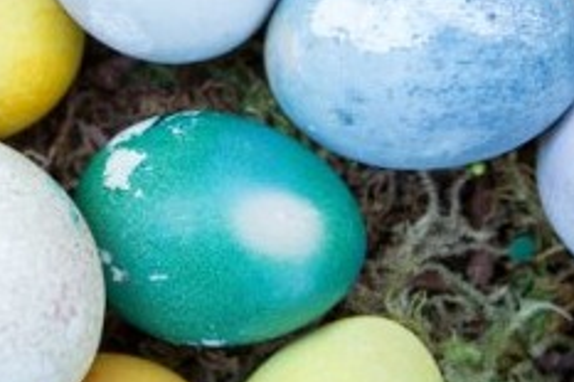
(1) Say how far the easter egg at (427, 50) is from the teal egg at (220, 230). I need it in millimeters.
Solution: 50
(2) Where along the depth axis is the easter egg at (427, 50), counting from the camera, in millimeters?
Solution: 365
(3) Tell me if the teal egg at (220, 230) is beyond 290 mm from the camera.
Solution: Yep
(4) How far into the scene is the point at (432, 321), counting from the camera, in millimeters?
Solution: 398
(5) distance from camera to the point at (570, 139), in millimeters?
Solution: 381
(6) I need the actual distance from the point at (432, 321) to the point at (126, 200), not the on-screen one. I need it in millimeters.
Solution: 70
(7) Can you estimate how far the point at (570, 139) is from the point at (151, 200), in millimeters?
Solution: 81
